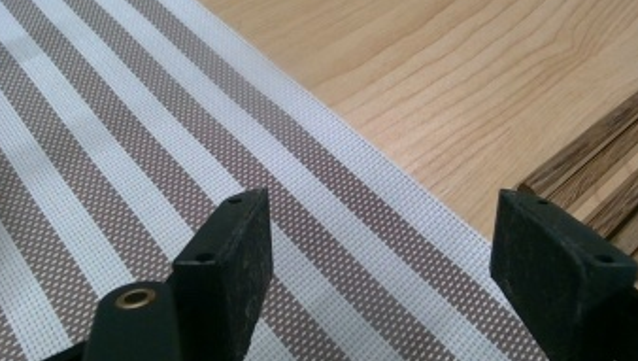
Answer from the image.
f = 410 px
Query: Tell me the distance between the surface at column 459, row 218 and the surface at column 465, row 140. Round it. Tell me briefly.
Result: About 4 centimetres.
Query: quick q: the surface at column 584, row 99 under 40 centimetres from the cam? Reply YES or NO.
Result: YES.
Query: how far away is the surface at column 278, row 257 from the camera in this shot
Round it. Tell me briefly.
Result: Roughly 13 centimetres.
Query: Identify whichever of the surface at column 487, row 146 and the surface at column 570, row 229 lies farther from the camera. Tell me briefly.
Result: It would be the surface at column 487, row 146.
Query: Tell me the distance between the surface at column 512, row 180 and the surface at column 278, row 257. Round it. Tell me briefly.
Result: Around 9 centimetres.
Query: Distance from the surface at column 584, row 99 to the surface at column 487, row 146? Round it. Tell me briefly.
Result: The distance is about 5 centimetres.
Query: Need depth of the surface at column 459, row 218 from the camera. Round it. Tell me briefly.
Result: Maybe 14 centimetres.
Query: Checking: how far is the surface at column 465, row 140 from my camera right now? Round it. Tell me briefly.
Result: It's 16 centimetres away.
